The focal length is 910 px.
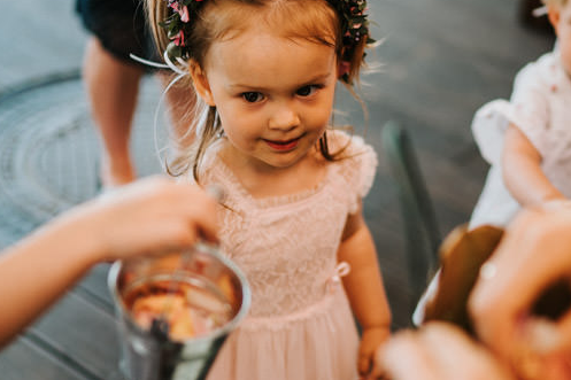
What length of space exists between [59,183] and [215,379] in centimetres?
122

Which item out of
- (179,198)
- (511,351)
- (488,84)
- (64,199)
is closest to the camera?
(511,351)

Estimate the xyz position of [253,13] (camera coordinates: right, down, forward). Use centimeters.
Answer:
(-4, -23, 120)

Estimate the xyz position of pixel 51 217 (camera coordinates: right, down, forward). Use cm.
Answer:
(-57, 7, 227)

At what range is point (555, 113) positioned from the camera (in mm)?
1662

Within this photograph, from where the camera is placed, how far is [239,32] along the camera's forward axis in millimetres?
1186

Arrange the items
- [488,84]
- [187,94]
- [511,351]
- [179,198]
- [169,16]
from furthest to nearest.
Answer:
1. [488,84]
2. [187,94]
3. [169,16]
4. [179,198]
5. [511,351]

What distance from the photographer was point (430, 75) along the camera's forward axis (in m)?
3.07

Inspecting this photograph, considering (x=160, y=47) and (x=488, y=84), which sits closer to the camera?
(x=160, y=47)

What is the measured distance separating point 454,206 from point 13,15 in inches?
66.9

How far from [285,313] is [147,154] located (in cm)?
128

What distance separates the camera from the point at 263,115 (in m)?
1.19

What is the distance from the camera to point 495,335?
0.60 metres

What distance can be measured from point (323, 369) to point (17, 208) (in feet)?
3.94

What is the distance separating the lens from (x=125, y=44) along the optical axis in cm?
205

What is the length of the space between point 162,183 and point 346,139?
0.67 metres

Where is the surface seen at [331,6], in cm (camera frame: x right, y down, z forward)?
(6, -25, 124)

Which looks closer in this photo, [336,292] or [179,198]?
[179,198]

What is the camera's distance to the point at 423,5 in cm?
351

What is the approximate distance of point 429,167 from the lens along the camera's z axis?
2.62m

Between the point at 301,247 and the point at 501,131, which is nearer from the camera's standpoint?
the point at 301,247

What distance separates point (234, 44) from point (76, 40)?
2011 mm

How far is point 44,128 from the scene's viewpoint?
263cm
